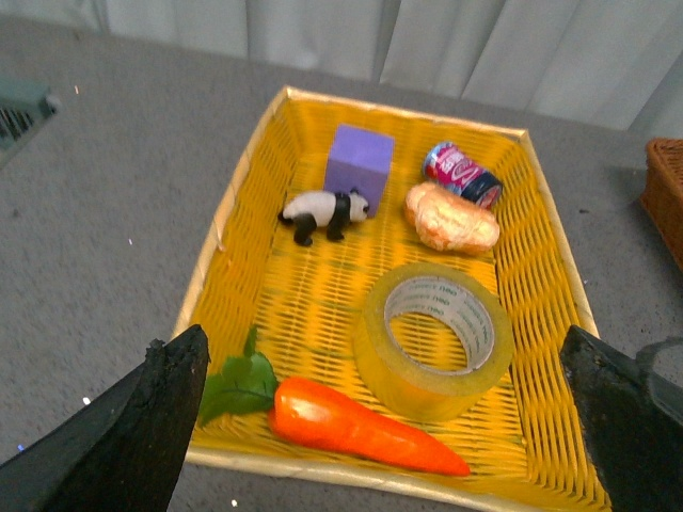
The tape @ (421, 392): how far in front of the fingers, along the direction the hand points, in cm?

11.9 centimetres.

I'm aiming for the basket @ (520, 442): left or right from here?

Right.

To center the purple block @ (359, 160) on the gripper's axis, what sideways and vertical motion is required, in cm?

Right: 0.7 centimetres, down: 4.7 centimetres.

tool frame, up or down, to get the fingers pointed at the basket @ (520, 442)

Down.

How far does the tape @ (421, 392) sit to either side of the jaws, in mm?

Right: 42 millimetres.

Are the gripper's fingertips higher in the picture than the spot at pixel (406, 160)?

No.

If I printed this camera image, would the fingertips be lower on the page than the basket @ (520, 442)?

No.

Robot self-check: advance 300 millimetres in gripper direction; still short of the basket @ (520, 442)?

No.

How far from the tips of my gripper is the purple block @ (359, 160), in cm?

31.0 centimetres.

